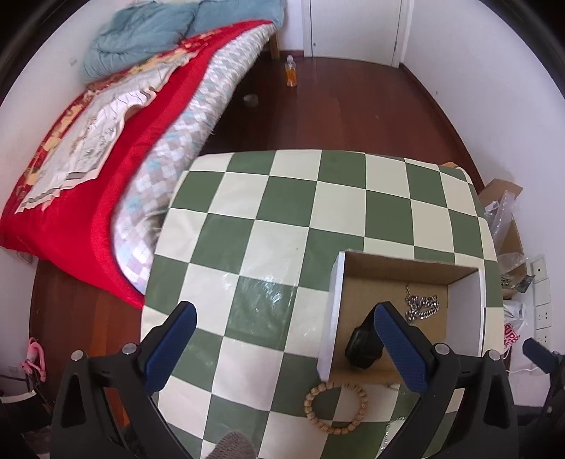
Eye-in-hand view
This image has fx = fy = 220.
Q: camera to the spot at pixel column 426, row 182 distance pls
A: 30.0 cm
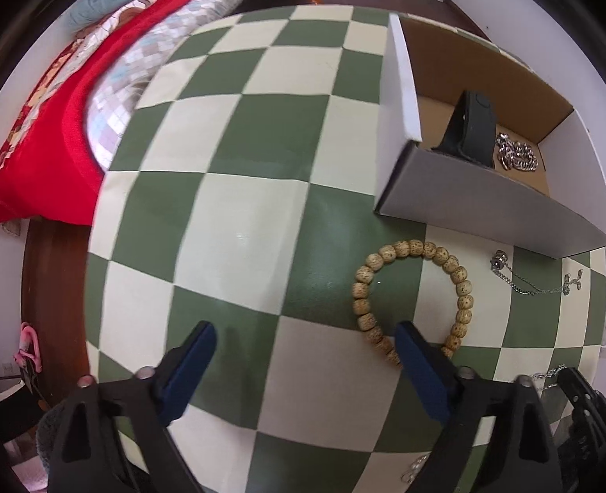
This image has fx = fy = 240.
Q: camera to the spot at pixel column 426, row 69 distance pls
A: 12.2 cm
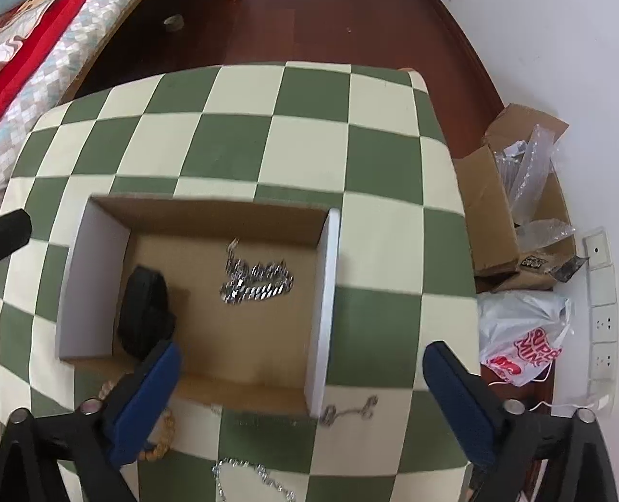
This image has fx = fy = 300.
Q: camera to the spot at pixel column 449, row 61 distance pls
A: 93.9 cm
